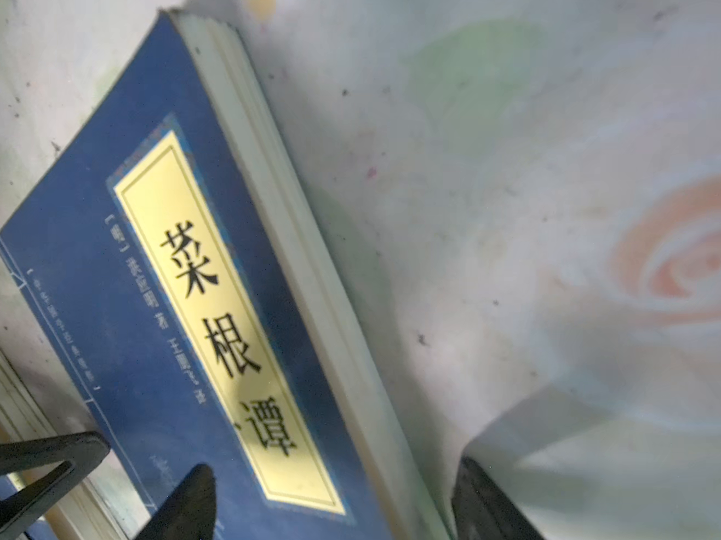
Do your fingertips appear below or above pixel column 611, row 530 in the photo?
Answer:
Above.
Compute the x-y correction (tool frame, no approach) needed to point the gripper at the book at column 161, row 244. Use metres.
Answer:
0.040 to the left, then 0.052 up
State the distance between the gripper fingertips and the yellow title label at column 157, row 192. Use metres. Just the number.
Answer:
0.078
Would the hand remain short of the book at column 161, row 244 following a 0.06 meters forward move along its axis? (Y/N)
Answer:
N.
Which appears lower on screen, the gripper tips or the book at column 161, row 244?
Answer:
The gripper tips.
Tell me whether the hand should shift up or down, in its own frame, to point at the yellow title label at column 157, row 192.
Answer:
up
